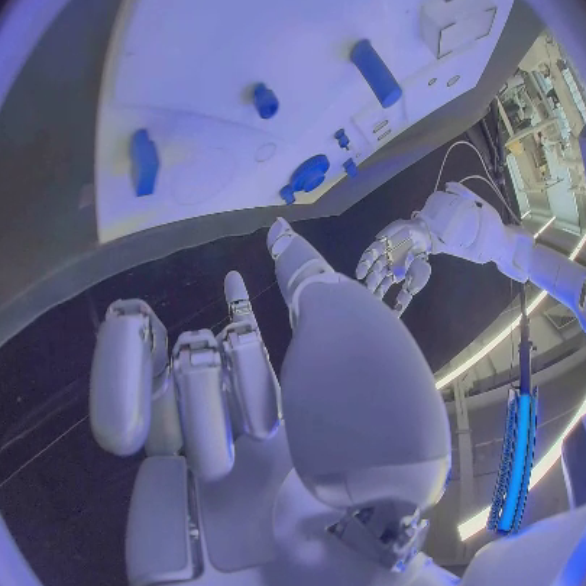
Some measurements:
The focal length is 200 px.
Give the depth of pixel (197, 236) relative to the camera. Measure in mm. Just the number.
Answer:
252
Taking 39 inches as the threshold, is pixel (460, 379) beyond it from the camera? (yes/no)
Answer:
Yes.
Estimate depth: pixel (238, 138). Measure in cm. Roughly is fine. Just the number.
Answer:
14
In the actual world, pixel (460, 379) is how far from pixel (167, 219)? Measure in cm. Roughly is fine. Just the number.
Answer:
294
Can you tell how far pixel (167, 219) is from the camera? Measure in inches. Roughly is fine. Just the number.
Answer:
7
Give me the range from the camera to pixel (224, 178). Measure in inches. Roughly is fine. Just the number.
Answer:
7
